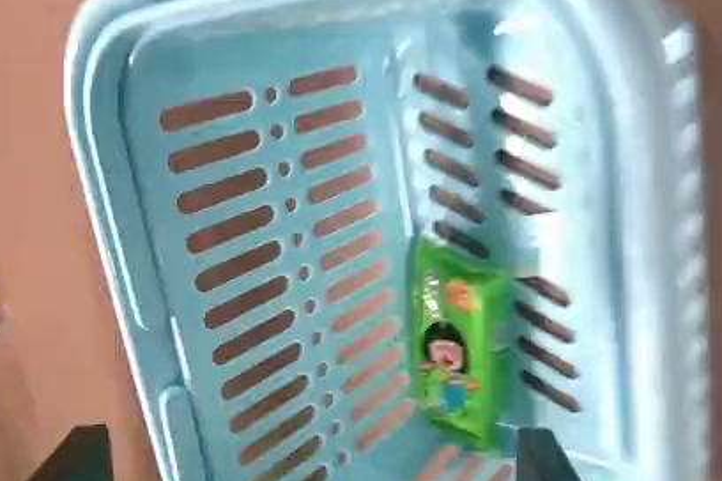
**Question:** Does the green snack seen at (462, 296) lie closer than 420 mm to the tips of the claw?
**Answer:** yep

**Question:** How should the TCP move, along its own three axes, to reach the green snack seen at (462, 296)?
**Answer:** right: 6.5 cm / down: 2.6 cm / forward: 21.4 cm

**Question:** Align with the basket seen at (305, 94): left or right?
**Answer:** left

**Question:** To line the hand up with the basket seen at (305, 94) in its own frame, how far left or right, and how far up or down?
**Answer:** left: 1.8 cm / up: 8.2 cm

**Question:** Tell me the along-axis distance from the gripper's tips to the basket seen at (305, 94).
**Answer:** roughly 20.7 cm

